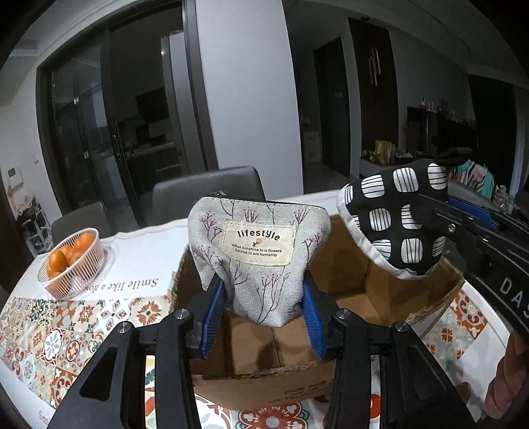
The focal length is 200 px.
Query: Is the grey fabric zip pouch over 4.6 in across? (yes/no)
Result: no
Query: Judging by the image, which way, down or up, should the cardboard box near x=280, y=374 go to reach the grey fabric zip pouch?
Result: up
